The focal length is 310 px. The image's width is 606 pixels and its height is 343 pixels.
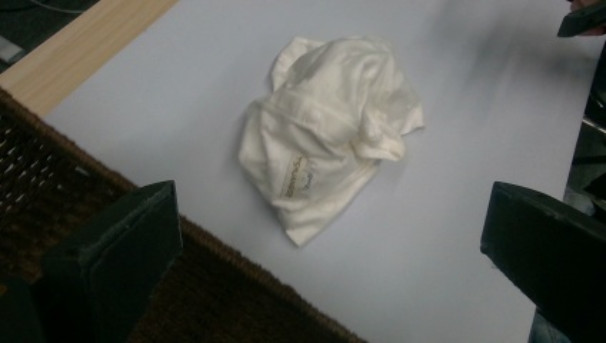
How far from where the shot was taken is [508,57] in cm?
41.7

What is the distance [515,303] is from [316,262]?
0.623 ft

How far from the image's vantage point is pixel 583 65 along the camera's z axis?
42.6 centimetres

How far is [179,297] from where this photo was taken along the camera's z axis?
0.824ft

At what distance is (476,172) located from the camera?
13.46 inches

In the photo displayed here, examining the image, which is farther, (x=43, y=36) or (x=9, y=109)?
(x=43, y=36)

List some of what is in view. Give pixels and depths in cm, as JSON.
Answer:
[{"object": "cloth", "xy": [329, 129], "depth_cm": 24.8}]

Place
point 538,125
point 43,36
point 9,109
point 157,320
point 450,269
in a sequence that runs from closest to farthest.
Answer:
point 9,109 < point 157,320 < point 450,269 < point 538,125 < point 43,36

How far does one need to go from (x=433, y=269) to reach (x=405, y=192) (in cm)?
8.0

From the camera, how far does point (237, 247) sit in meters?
0.285

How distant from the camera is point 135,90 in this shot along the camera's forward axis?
347 mm

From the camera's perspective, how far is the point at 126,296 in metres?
0.063

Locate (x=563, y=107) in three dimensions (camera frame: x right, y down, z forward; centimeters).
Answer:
(33.3, -8.1, 39.2)

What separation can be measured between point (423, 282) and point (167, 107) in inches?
12.55

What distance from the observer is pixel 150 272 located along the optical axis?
72 millimetres

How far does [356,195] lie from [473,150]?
0.499 ft

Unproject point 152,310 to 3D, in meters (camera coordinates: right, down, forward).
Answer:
(-0.120, 0.111, 0.246)

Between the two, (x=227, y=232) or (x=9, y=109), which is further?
(x=227, y=232)
